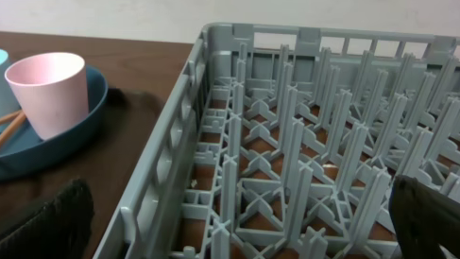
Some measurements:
After a horizontal flip of this photo, the pink cup would be on which side of the gripper: right or left? Right.
Imagine arms parked at each side of the frame. Which arm, left or right, would need to stretch less to reach the pink cup? Left.
